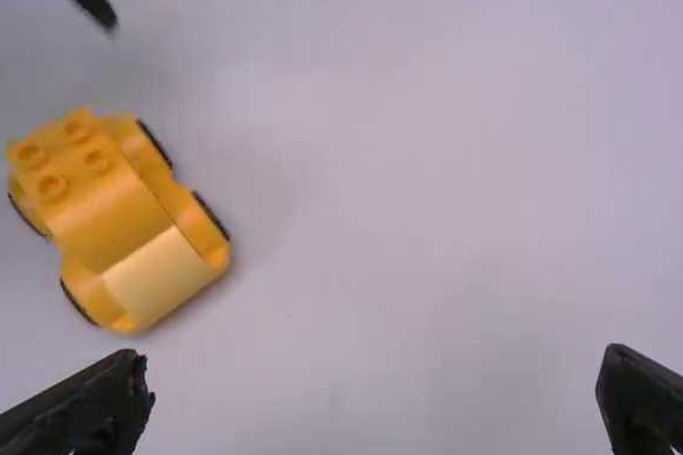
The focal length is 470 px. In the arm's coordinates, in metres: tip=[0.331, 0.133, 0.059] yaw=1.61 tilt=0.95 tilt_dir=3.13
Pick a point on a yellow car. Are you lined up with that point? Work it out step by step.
Yellow car: at (139, 239)
Where the gripper would land, going straight down: (357, 410)
Gap right in the image ≈ -0.082 m
Gap up in the image ≈ 0.055 m
Image right, in the arm's axes = (cos(yaw), sin(yaw)) = (cos(1.61), sin(1.61)) = (-0.039, 0.999)
Image up, in the arm's axes = (-sin(yaw), cos(yaw)) = (-0.999, -0.039)
Move = gap right × image right + gap up × image up = -0.082 × (-0.039, 0.999) + 0.055 × (-0.999, -0.039) = (-0.052, -0.084) m
Goal = tip + move = (0.331, 0.133) + (-0.052, -0.084) = (0.279, 0.049) m
Distance to move = √((-0.052)² + (-0.084)²) = 0.099 m
Lined up (within 0.02 m)? 0.099 ≥ 0.02, so no
